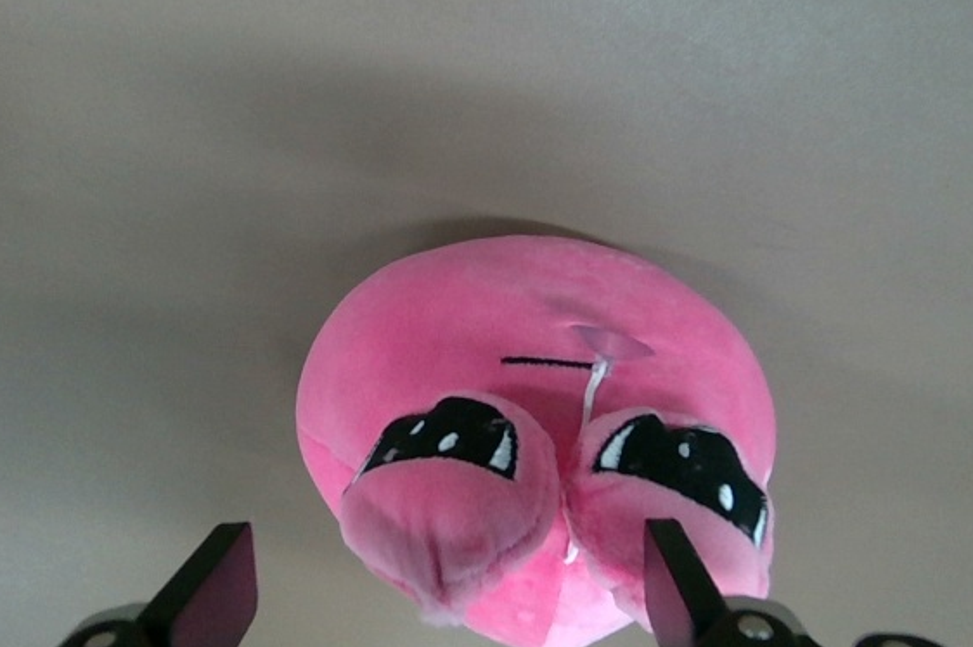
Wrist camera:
Taken left-right from the claw, the toy at column 534, row 452 is located 2.2 centimetres to the right.
To face the toy at column 534, row 452 head-on, the arm should shift in its camera frame up.
